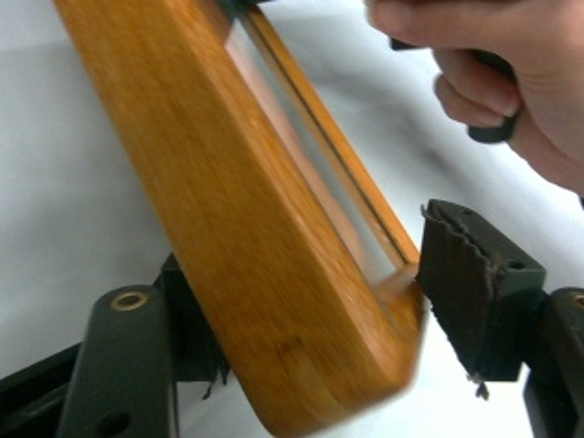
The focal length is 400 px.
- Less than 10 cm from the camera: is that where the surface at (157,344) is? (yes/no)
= yes
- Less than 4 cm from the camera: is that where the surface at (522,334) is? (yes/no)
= no
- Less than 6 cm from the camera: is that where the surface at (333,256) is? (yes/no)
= no
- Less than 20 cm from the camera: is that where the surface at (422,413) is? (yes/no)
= yes
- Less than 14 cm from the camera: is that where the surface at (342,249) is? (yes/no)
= yes
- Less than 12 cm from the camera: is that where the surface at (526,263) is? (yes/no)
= yes
